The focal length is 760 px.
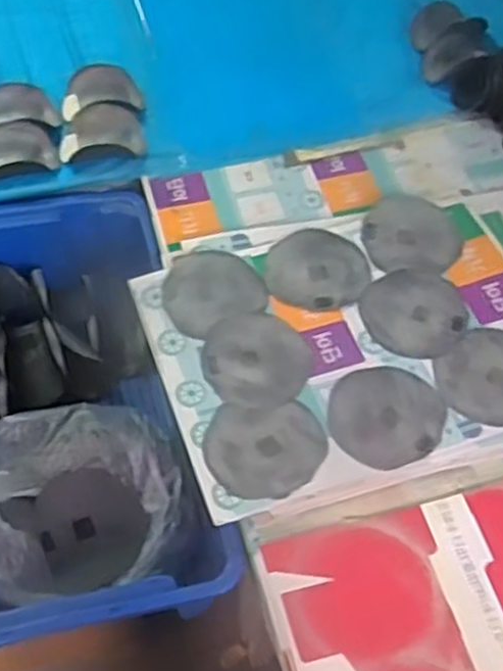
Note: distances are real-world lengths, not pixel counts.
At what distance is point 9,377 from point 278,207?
49.6cm

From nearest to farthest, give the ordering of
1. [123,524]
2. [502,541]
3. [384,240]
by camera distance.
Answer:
[502,541]
[123,524]
[384,240]

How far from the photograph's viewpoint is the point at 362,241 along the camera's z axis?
1.20 metres

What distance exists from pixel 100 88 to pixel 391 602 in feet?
3.26

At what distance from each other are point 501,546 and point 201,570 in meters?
0.40

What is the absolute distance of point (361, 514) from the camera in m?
0.92

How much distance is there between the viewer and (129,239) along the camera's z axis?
1233mm

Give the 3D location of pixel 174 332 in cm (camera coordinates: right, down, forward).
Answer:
(-10.5, -0.2, 105.1)

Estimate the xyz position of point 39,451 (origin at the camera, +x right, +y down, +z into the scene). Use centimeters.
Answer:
(-28.4, 15.7, 100.6)

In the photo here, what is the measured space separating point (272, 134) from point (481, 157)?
35.7 cm

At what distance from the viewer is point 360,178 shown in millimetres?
1311

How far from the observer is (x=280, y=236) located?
117.8 centimetres

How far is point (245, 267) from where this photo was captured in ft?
3.73

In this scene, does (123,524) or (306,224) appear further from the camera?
(306,224)

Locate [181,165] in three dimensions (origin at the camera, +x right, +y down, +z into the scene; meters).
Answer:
(-0.116, -0.274, 1.279)

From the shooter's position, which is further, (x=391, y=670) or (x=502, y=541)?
(x=502, y=541)

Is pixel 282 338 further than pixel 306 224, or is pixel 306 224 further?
pixel 306 224

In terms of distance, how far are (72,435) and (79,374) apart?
0.739ft

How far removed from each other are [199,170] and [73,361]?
37.5 centimetres

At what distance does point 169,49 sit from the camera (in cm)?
148.8

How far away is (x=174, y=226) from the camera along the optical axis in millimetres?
1189

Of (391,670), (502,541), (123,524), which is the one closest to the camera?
(391,670)

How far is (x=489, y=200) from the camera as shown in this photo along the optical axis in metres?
1.29
